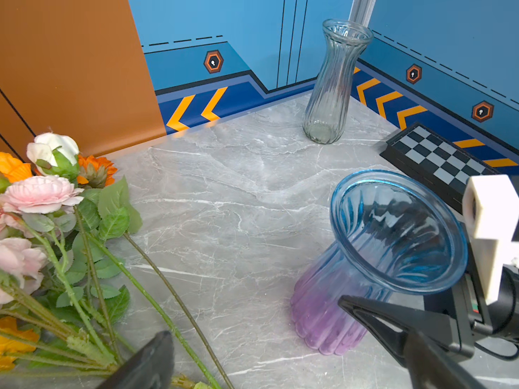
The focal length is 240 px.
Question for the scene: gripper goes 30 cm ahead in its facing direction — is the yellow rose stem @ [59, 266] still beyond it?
no

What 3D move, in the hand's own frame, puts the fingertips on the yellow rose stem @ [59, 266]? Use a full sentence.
The fingertips will meet the yellow rose stem @ [59, 266] after a gripper-frame move of 25.9 cm left, 8.8 cm down and 15.5 cm forward.

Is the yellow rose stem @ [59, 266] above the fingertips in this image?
Yes.

